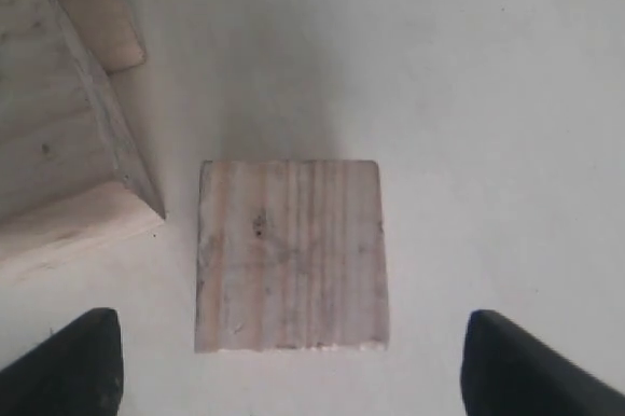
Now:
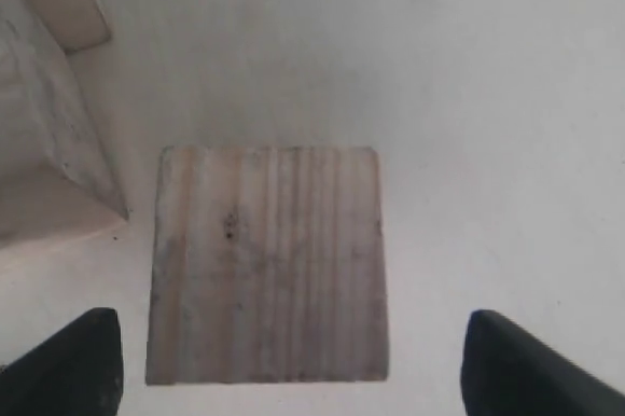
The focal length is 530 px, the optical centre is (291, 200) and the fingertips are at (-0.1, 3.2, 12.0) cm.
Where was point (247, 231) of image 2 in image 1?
[273, 229]
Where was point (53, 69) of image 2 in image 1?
[104, 93]
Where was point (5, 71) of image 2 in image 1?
[78, 101]
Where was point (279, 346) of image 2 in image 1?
[300, 322]
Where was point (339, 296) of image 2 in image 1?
[349, 282]
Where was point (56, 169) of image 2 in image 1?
[120, 181]
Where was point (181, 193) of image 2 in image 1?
[219, 198]
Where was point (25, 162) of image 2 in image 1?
[97, 175]
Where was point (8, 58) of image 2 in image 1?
[79, 90]
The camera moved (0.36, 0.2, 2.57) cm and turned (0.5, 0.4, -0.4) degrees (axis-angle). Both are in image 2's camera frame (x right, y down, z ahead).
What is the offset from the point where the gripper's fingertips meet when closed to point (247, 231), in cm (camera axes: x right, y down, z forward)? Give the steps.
Same point in image 1: (273, 229)
Lens distortion: small
Corrected for the turn = (273, 229) rotated by (-0.5, -0.4, 0.4) degrees = (269, 234)
Disparity in x = 269 - 247 = 22 px
Pixels from centre = 269 - 291 = -22 px
Depth = (focal length × move right - pixels from centre × move ahead) / disparity = (530 × 0.36 - (-22) × 2.57) / 22 = (190.8 - (-56.54)) / 22 = 247.34 / 22 = 11.2 cm
Right of the camera = (x - centre x) × depth / focal length = (247 - 291) × 11.2 / 530 = -0.9 cm
Down from the camera = (y - centre y) × depth / focal length = (231 - 200) × 11.2 / 530 = 0.7 cm
From the fingertips = (right, down, depth) - fingertips = (-0.9, 0.7, 11.2) - (-0.1, 3.2, 12.0) = (-0.8, -2.5, -0.8) cm
Between the fingers? no
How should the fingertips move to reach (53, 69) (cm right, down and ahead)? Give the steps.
Same point in image 1: (104, 93)
Lens distortion: small
Corrected for the turn = (104, 93) rotated by (-0.5, -0.4, 0.4) degrees = (101, 96)
Disparity in x = 101 - 53 = 48 px
Pixels from centre = 101 - 291 = -190 px
Depth = (focal length × move right - pixels from centre × move ahead) / disparity = (530 × 0.36 - (-190) × 2.57) / 48 = (190.8 - (-488.3)) / 48 = 679.1 / 48 = 14.1 cm
Right of the camera = (x - centre x) × depth / focal length = (53 - 291) × 14.1 / 530 = -6.3 cm
Down from the camera = (y - centre y) × depth / focal length = (69 - 200) × 14.1 / 530 = -3.5 cm
From the fingertips = (right, down, depth) - fingertips = (-6.3, -3.5, 14.1) - (-0.1, 3.2, 12.0) = (-6.2, -6.7, 2.1) cm
Between the fingers? no
